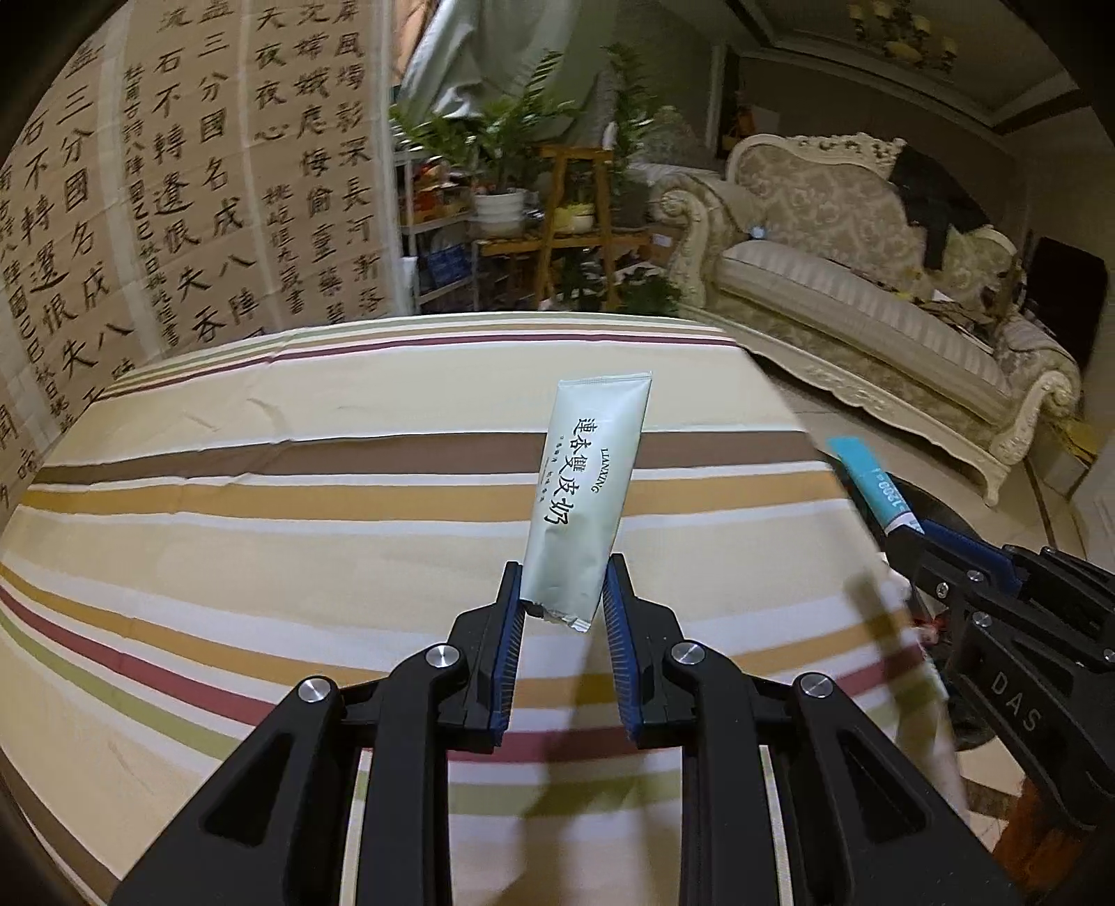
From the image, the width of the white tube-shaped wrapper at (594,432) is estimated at 0.024 metres.
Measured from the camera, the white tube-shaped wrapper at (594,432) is 0.128 metres away.
